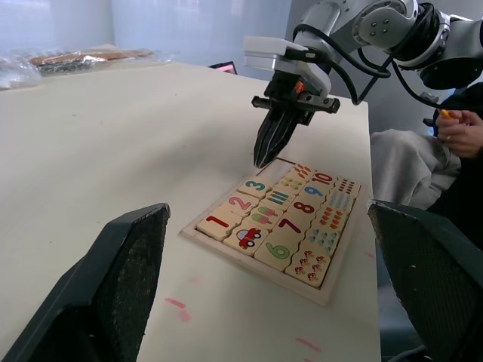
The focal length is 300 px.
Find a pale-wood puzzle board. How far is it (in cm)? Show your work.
Location: (285, 224)
Edges: (229, 191), (347, 247)
Size in the image = sqrt((347 - 229)**2 + (247 - 191)**2) = 131 px
Actual size ~ 12.6 cm
Depth = focal length * actual size / size in the image = 300 * 12.6 / 131 = 28.9 cm
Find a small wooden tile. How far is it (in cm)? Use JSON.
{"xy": [216, 225], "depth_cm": 25.7}
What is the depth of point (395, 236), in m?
0.086
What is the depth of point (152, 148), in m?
0.371
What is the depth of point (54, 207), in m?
0.255
